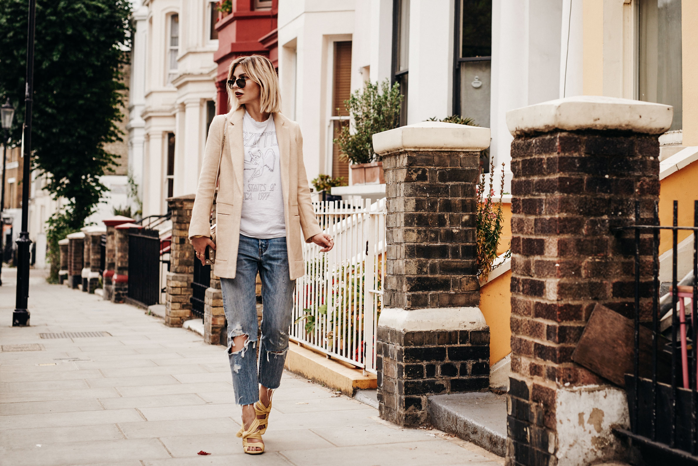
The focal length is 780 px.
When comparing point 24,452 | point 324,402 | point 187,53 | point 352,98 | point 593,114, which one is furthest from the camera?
point 187,53

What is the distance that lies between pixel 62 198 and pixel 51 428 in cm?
3223

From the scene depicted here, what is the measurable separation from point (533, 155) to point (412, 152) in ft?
4.57

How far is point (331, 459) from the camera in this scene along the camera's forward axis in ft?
13.6

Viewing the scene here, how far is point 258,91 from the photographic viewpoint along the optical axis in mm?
4465

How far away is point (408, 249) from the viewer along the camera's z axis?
486cm

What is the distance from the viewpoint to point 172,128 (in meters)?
24.9

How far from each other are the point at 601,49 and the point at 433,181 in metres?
3.51

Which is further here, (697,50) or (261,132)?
(697,50)

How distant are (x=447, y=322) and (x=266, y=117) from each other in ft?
5.54

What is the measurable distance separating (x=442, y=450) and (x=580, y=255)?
1.54 metres

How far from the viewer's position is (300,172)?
15.1 feet

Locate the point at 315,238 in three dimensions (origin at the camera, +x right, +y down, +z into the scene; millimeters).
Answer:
(-193, 31, 4543)

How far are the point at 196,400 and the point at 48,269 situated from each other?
98.6 ft

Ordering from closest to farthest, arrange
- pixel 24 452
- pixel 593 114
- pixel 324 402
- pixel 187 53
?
pixel 593 114, pixel 24 452, pixel 324 402, pixel 187 53

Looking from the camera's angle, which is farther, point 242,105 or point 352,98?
point 352,98

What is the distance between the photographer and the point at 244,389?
4246 millimetres

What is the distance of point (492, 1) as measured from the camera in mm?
9570

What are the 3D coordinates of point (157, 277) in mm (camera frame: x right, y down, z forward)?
(-3292, 767, 13398)

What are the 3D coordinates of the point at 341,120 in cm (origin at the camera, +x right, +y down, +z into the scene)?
(-12, -195, 1351)

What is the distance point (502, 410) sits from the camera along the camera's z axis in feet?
15.1

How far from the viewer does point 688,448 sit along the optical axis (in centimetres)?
310

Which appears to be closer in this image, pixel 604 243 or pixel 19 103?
pixel 604 243
